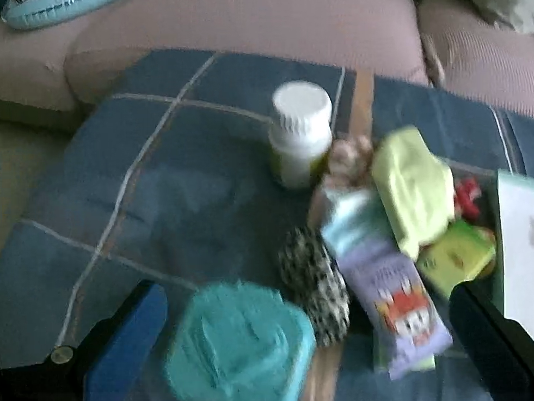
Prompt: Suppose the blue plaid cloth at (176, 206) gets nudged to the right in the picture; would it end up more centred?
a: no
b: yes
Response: b

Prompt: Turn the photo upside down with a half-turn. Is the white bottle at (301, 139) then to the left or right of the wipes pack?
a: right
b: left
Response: a

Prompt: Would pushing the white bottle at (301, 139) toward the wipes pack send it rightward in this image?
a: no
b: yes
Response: b

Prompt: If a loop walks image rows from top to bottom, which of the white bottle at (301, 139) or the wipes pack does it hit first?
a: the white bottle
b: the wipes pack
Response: a

